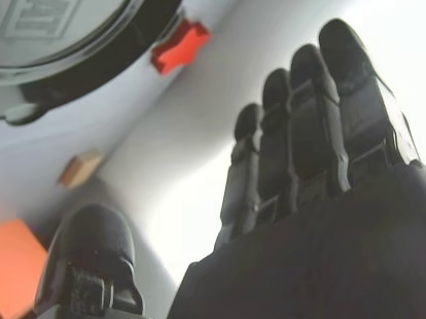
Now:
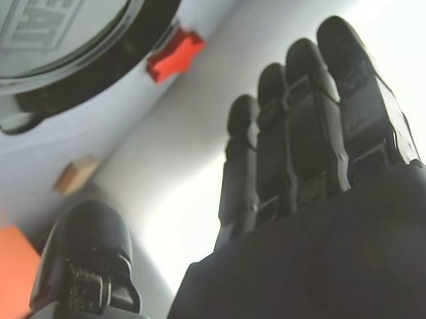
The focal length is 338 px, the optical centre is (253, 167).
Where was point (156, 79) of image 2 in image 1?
[161, 71]
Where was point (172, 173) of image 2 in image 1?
[176, 166]
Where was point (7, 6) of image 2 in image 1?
out of view
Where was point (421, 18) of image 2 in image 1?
out of view
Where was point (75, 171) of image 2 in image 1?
[80, 164]
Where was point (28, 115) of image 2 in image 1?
[32, 106]
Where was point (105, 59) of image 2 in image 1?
[109, 49]
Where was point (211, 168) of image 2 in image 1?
[215, 162]
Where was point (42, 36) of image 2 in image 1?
[46, 24]
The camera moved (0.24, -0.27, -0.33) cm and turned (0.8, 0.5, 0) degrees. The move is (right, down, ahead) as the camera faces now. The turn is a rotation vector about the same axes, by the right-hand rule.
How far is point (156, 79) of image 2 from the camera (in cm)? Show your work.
In image 1: (161, 71)
Lens distortion: small
Corrected for the turn = (161, 71) rotated by (-0.8, -0.5, 0) degrees = (158, 76)
Parallax in y = 76 − 79 = -3 px, too small to triangulate
Estimated depth ≈ 30.5 cm
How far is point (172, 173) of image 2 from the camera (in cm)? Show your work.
In image 1: (176, 166)
Lens distortion: small
Corrected for the turn = (176, 166) rotated by (-0.8, -0.5, 0) degrees = (173, 171)
Parallax in y = 171 − 173 = -2 px, too small to triangulate
Estimated depth ≈ 43.5 cm
